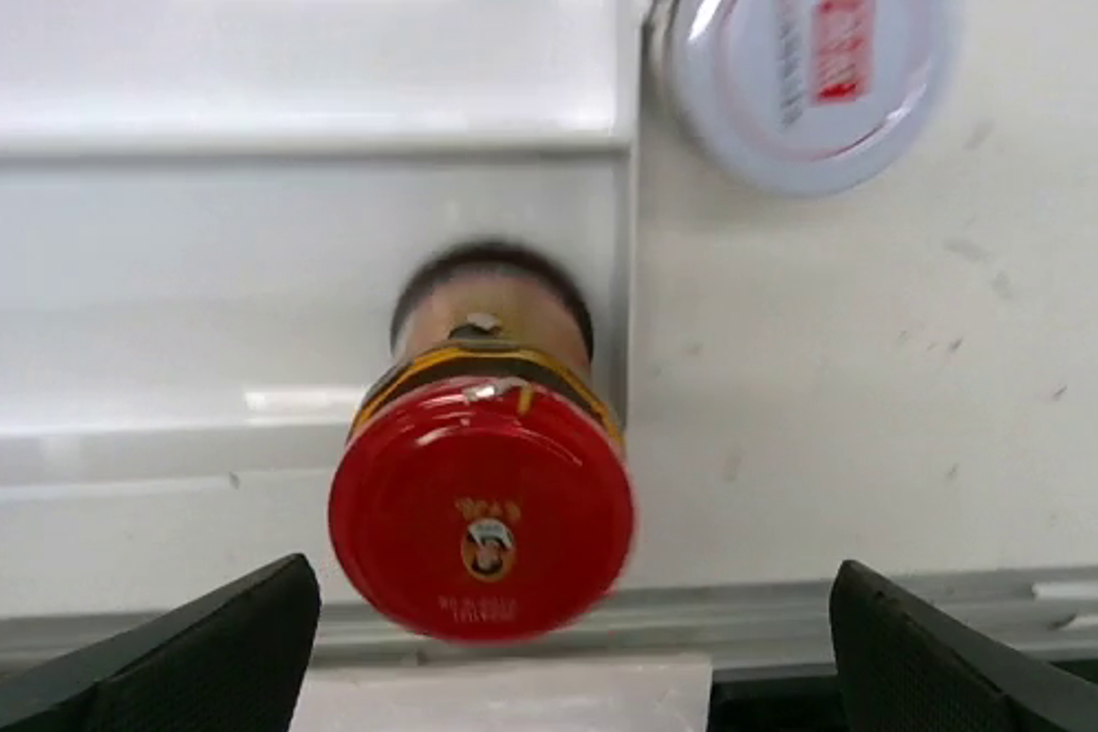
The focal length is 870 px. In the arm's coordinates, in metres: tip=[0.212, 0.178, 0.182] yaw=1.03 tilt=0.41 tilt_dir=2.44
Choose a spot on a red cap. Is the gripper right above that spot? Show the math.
Red cap: at (483, 494)
Spot straight below the gripper: (567, 486)
Error right in the picture ≈ -0.018 m
Error up in the picture ≈ -0.001 m
Picture right, in the arm's axes = (cos(yaw), sin(yaw)) = (cos(1.03), sin(1.03)) = (0.515, 0.857)
Picture up, in the arm's axes = (-sin(yaw), cos(yaw)) = (-0.857, 0.515)
Move = error right × picture right + error up × picture up = -0.018 × (0.515, 0.857) + (-0.001) × (-0.857, 0.515) = (-0.008, -0.016) m
Target = tip + move = (0.212, 0.178) + (-0.008, -0.016) = (0.204, 0.162) m
Distance to move = √((-0.008)² + (-0.016)²) = 0.018 m
Lined up (within 0.02 m)? 0.018 < 0.02, so yes
